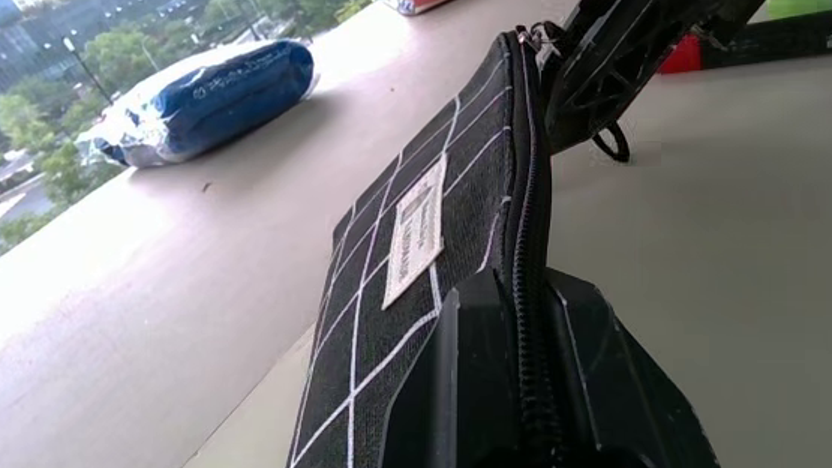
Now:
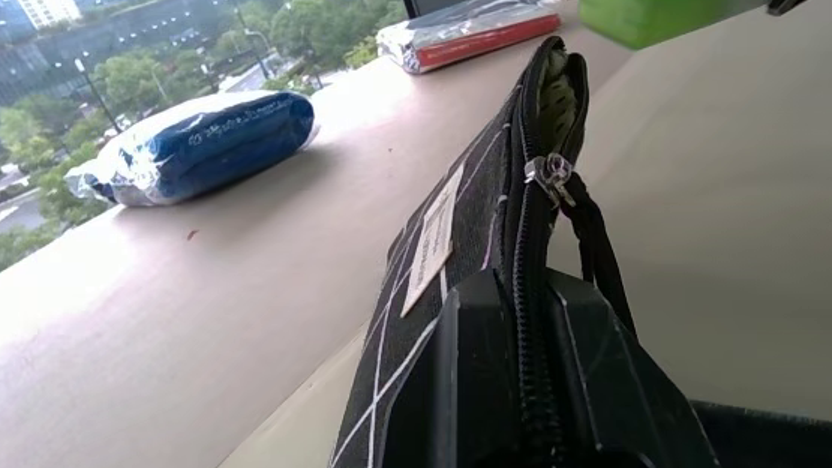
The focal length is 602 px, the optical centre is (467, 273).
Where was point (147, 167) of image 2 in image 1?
[155, 124]
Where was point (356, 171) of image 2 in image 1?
[360, 113]
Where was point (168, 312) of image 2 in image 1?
[193, 258]
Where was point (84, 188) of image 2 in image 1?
[95, 153]
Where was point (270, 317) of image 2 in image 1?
[293, 250]
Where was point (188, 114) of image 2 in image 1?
[189, 70]
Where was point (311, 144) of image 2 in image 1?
[313, 93]
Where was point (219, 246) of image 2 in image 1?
[235, 194]
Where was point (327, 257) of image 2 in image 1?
[342, 191]
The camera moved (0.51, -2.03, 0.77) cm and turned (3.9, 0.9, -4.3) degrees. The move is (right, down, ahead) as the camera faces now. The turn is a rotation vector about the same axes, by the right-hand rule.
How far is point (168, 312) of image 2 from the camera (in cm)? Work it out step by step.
In image 1: (193, 258)
Lens distortion: small
Corrected for the turn = (193, 258) rotated by (-3.9, -0.9, 4.3) degrees = (182, 278)
Parallax in y = 278 - 312 = -34 px
Pixels from centre = 278 - 273 = 5 px
Depth = (focal length * move down - pixels from centre * move ahead) / parallax = (602 * (-2.03) - 5 * 0.77) / (-34) = (-1222.06 - 3.85) / (-34) = -1225.91 / (-34) = 36.1 cm
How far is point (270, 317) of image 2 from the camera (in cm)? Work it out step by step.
In image 1: (293, 250)
Lens distortion: small
Corrected for the turn = (293, 250) rotated by (-3.9, -0.9, 4.3) degrees = (284, 278)
Parallax in y = 278 - 317 = -39 px
Pixels from centre = 278 - 273 = 5 px
Depth = (focal length * move down - pixels from centre * move ahead) / parallax = (602 * (-2.03) - 5 * 0.77) / (-39) = (-1222.06 - 3.85) / (-39) = -1225.91 / (-39) = 31.4 cm
